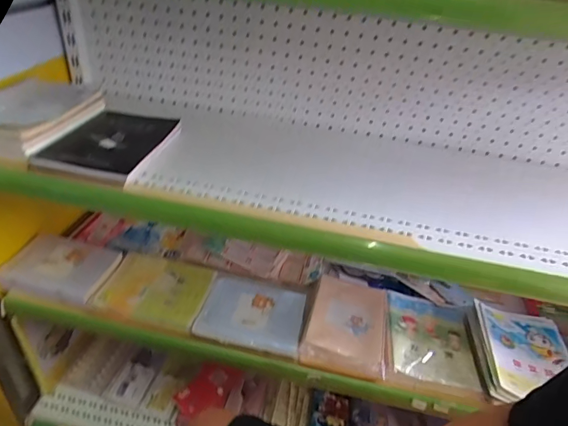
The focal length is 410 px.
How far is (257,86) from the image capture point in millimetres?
782

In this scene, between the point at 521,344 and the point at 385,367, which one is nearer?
the point at 385,367

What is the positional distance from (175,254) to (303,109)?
39.4 cm

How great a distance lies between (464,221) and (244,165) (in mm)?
466

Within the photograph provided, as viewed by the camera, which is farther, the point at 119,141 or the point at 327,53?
the point at 327,53

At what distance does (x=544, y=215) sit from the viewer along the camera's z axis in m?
0.794

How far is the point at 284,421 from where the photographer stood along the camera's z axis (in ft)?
2.884

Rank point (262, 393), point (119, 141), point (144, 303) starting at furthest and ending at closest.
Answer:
point (262, 393) > point (144, 303) > point (119, 141)

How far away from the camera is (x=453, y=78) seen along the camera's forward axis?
0.695m

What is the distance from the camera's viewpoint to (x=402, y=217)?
0.841m

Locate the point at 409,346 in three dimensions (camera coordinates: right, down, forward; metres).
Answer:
(0.211, 0.225, 0.693)

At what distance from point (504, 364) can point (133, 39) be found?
34.38 inches

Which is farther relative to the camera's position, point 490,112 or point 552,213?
point 552,213

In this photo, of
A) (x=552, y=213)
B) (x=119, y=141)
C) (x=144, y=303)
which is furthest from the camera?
(x=552, y=213)

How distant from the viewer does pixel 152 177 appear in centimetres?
57.9

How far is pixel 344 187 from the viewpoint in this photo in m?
0.851

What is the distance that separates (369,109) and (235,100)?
0.850 feet

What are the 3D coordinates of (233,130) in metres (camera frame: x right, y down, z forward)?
(-0.105, -0.171, 0.844)

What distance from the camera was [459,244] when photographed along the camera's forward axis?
51.8cm

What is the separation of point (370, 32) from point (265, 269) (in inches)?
18.42

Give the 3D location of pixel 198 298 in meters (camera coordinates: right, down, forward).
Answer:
(-0.155, 0.156, 0.740)

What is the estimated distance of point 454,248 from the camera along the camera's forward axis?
51.7 cm

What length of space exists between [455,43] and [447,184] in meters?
0.261
